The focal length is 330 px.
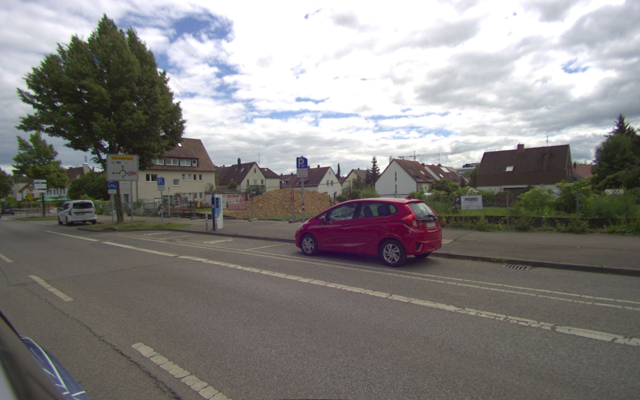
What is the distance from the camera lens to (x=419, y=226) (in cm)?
721

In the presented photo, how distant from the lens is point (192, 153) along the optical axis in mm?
59682

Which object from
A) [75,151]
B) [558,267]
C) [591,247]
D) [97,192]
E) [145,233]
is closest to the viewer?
[558,267]

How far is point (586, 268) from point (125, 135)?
24332 mm

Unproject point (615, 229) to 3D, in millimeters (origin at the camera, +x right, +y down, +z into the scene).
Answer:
(8976, 879, 9933)

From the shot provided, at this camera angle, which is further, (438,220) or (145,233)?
(145,233)

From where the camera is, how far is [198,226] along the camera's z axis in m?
18.5

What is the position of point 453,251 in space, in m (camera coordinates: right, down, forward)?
(3.47, 1.28, 8.33)

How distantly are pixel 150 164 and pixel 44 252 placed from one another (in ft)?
41.5

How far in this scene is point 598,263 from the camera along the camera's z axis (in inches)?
260

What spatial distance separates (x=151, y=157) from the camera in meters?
20.8

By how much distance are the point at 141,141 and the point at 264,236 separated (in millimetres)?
12388

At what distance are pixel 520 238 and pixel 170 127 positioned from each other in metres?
21.5

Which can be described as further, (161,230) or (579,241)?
(161,230)

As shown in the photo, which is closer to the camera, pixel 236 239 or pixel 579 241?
pixel 579 241

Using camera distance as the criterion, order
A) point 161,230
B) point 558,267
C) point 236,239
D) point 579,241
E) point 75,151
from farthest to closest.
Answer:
1. point 75,151
2. point 161,230
3. point 236,239
4. point 579,241
5. point 558,267

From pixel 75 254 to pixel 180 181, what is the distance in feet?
160

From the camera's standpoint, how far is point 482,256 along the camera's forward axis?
7.89 metres

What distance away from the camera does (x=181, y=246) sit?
11.2 m

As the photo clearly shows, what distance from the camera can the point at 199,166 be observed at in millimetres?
58940

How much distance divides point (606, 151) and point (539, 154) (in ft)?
110

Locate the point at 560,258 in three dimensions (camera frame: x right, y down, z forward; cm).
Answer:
(521, 124, 705)

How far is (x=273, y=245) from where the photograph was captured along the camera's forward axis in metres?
11.0
